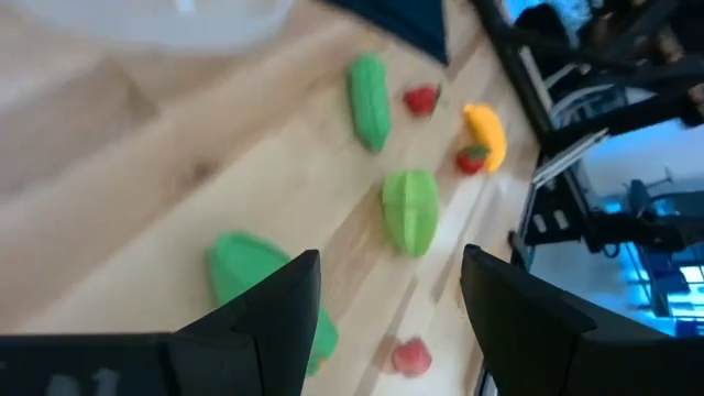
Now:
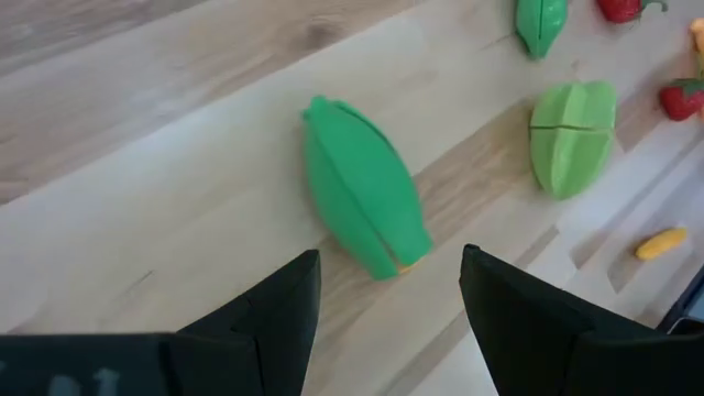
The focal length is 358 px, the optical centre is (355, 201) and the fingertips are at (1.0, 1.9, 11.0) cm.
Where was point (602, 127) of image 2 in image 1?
[430, 202]
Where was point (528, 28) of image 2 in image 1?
[367, 134]
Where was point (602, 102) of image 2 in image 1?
[426, 185]
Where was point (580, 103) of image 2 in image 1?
[413, 188]
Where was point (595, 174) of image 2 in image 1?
[433, 235]
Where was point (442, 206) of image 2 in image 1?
[334, 290]
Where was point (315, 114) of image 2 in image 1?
[220, 250]
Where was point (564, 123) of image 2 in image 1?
[407, 204]
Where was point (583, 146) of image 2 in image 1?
[422, 219]
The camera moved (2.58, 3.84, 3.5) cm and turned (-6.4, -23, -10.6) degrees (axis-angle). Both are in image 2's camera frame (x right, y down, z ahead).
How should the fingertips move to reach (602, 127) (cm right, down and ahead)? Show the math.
Same point in image 1: (430, 202)
Lens distortion: small
Without the rotation = (430, 202) rotated by (6.4, 23, 10.6) degrees = (606, 190)
Disparity in y = 190 - 127 = 63 px
Pixels from centre = 190 - 201 = -11 px
Depth = (focal length · move down - pixels from centre · move ahead) / disparity = (358 · 3.84 - (-11) · 3.5) / 63 = (1374.72 - (-38.5)) / 63 = 1413.22 / 63 = 22.4 cm
Right of the camera ≈ 15.7 cm
Down from the camera ≈ -4.7 cm
Offset = (right, down, depth) - fingertips = (15.7, -4.7, 22.4) - (1.0, 1.9, 11.0) = (14.7, -6.6, 11.4) cm
Between the fingers? no
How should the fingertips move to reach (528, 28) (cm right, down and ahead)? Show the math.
Same point in image 1: (367, 134)
Lens distortion: small
Without the rotation = (367, 134) rotated by (6.4, 23, 10.6) degrees = (542, 100)
Disparity in y = 100 - 28 = 72 px
Pixels from centre = 100 - 201 = -101 px
Depth = (focal length · move down - pixels from centre · move ahead) / disparity = (358 · 3.84 - (-101) · 3.5) / 72 = (1374.72 - (-353.5)) / 72 = 1728.22 / 72 = 24.0 cm
Right of the camera ≈ 11.7 cm
Down from the camera ≈ -11.8 cm
Offset = (right, down, depth) - fingertips = (11.7, -11.8, 24.0) - (1.0, 1.9, 11.0) = (10.7, -13.7, 13.0) cm
Between the fingers? no
